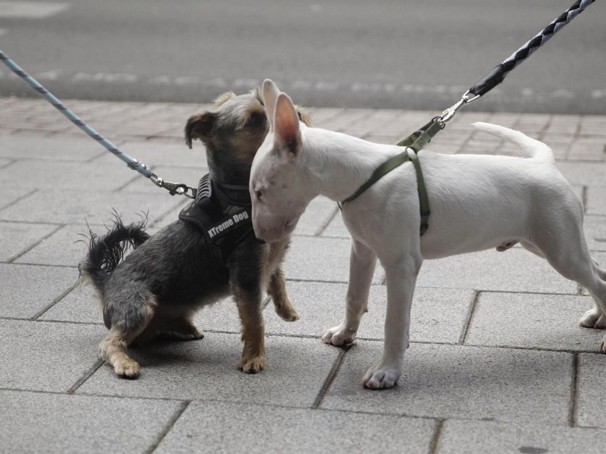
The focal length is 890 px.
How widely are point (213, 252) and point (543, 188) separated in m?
1.46

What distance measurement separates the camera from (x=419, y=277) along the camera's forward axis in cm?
500

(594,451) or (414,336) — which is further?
(414,336)

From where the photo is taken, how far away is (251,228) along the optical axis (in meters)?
3.92

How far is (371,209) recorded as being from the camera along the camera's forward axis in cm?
355

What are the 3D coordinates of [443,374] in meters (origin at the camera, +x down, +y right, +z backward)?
(0.64, 0.61, -3.84)

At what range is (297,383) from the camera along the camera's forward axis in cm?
380

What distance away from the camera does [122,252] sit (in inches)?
173

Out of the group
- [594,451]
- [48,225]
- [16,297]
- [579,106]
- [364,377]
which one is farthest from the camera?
[579,106]

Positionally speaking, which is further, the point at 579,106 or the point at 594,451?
the point at 579,106

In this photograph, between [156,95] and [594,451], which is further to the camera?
[156,95]

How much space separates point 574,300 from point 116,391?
7.77 feet

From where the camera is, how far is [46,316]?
453 centimetres

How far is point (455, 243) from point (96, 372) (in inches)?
65.6

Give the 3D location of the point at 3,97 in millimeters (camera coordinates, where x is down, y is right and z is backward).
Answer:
(-1409, -3254, -9717)

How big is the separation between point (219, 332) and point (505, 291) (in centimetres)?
154

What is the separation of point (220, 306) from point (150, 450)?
1.56 meters

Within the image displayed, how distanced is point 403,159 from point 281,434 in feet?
3.93

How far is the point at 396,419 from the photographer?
11.3ft

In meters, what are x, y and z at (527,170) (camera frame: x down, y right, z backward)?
(-0.24, 0.96, -3.80)

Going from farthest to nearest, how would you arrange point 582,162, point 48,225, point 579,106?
point 579,106, point 582,162, point 48,225

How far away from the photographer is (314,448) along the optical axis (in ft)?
10.6

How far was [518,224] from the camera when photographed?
12.3 ft
